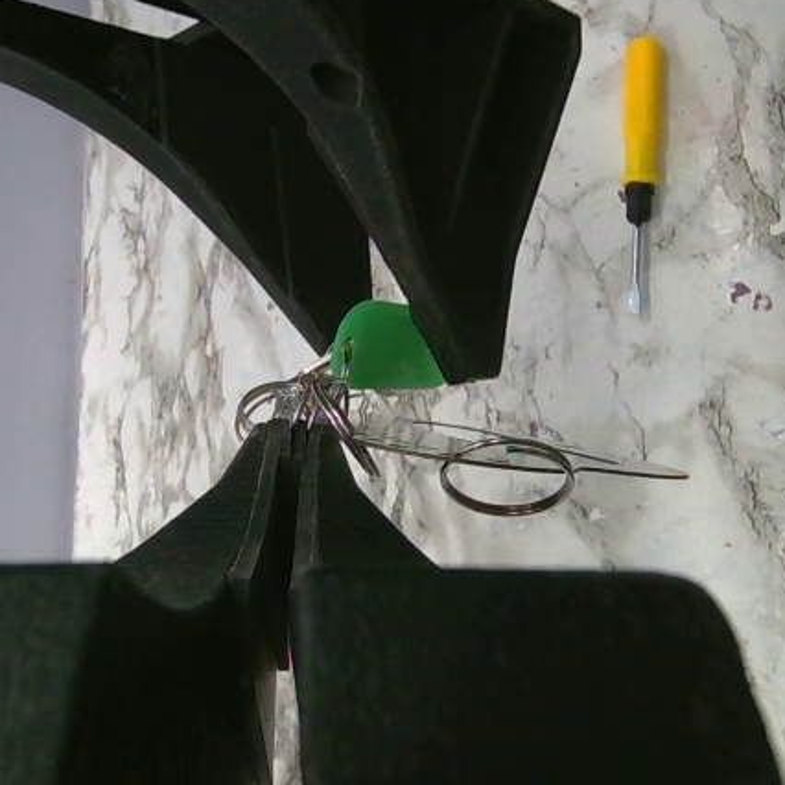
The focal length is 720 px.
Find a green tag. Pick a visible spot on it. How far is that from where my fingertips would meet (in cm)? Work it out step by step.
Where the fingertips would meet: at (297, 443), depth ≈ 14.9 cm
Green tag: at (391, 356), depth ≈ 16.7 cm
Ahead = object depth - fingertip depth = 16.7 - 14.9 = 1.8 cm
Right of the fingertips ≈ 2.1 cm
Down from the fingertips ≈ -1.8 cm
Total distance = √(ahead² + right² + down²) = √(1.8² + 2.1² + (-1.8)²) = 3.3 cm
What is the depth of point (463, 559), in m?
0.429
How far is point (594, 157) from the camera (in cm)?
40.4
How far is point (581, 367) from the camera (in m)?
0.395
